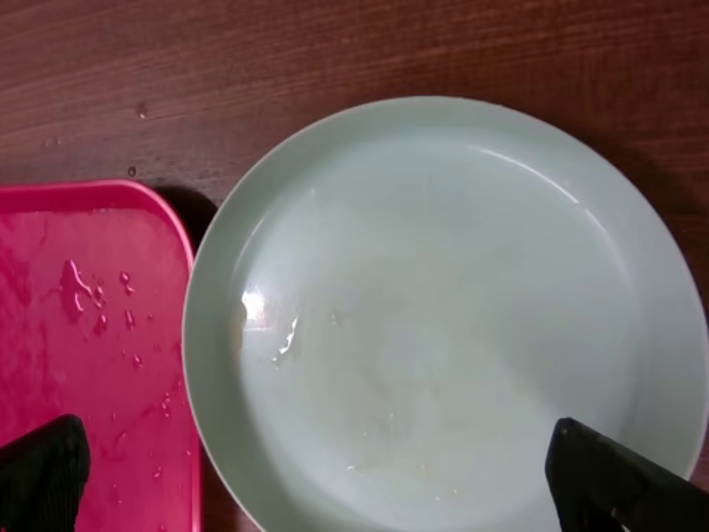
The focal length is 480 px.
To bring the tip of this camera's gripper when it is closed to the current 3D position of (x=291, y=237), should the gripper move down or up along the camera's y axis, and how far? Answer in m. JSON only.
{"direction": "up", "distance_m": 0.047}

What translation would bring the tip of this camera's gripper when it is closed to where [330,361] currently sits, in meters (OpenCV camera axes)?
(-0.003, 0.006, 0.111)

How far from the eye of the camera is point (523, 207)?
179mm

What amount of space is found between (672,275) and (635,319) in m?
0.02

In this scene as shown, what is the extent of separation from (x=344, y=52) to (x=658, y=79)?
0.12m

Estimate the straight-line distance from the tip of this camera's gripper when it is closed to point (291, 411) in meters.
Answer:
0.12

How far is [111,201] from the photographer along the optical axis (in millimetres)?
240

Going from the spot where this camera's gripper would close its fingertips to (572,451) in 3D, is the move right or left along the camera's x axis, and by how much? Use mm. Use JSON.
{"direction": "right", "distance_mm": 47}

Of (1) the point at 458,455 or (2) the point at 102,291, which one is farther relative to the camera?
(2) the point at 102,291

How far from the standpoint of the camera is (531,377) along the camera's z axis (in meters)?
0.18

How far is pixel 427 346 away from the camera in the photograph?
19.5 centimetres

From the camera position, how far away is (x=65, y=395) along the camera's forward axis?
25.7cm

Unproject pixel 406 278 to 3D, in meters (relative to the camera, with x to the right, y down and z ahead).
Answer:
(0.021, 0.005, 0.195)

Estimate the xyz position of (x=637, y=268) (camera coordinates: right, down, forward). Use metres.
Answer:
(0.094, 0.001, 0.166)

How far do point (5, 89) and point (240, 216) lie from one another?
194 millimetres

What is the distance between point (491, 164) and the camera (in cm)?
18.0

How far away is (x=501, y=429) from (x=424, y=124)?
120 millimetres

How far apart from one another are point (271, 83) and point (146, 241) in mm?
100

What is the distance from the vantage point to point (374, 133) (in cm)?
18.8

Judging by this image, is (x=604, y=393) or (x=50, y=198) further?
(x=50, y=198)

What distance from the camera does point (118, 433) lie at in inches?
9.67

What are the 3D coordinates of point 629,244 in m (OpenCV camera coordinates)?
(0.091, -0.007, 0.165)

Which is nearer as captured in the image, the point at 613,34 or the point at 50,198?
the point at 613,34

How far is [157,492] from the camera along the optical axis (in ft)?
0.79

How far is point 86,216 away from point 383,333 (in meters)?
0.17
